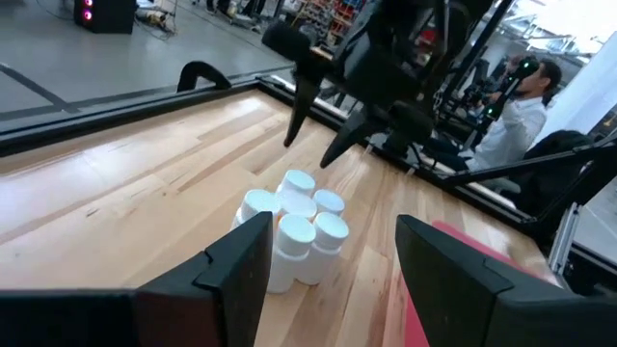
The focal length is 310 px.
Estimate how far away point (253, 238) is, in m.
0.083
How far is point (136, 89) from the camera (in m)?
2.348
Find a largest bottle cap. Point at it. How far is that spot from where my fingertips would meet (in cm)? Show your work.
Where the fingertips would meet: pixel (339, 230), depth ≈ 11.0 cm
Largest bottle cap: pixel (296, 229), depth ≈ 27.8 cm
Ahead = object depth − fingertip depth = 27.8 − 11.0 = 16.8 cm
Right of the fingertips ≈ -2.3 cm
Down from the fingertips ≈ 2.9 cm
Straight-line distance = √(ahead² + right² + down²) = √(16.8² + (-2.3)² + 2.9²) = 17.2 cm
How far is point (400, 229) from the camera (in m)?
0.103
